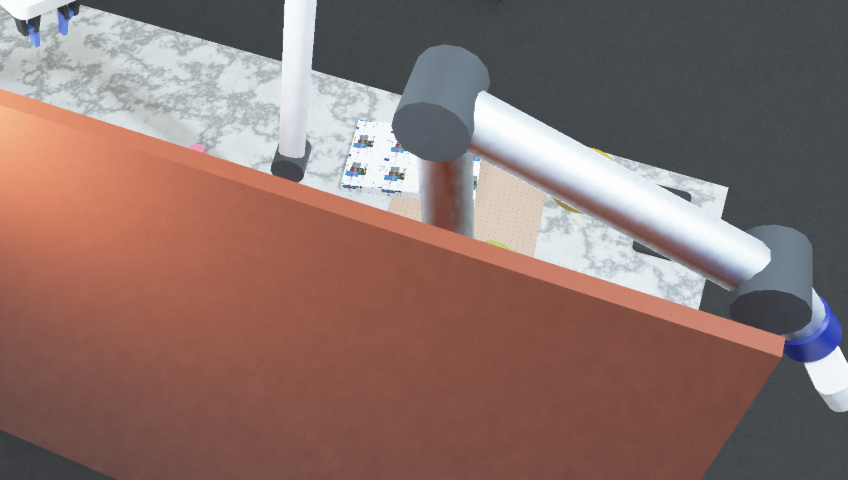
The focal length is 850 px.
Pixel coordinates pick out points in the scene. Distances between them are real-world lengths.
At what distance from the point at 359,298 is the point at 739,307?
37.4 cm

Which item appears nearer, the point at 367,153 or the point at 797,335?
the point at 797,335

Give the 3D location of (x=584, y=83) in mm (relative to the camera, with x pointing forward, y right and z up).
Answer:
(2670, 504, 491)

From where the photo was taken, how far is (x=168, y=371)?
48.94 inches

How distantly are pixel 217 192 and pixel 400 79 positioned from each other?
191.4 centimetres

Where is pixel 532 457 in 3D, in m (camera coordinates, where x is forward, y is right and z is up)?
(0.993, 0.127, -0.254)

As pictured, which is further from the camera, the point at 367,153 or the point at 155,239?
the point at 367,153

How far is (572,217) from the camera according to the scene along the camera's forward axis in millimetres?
1454

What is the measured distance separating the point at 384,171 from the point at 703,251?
77.6 centimetres

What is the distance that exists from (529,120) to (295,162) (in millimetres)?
569

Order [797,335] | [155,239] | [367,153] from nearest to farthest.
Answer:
1. [797,335]
2. [155,239]
3. [367,153]

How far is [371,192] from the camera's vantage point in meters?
1.480

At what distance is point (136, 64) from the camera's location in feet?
5.546

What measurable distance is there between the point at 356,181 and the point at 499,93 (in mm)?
1264

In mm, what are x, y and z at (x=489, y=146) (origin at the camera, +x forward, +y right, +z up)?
(781, 60, 86)

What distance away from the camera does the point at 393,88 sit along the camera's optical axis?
2.652m

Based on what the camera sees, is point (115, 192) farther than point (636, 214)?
Yes

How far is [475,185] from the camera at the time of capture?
1.473 metres

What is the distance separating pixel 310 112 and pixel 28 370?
0.686 m

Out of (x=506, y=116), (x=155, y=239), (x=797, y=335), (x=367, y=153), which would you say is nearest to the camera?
(x=506, y=116)

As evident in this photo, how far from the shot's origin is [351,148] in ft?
5.007

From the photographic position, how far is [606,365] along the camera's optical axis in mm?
789

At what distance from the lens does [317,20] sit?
2.856m
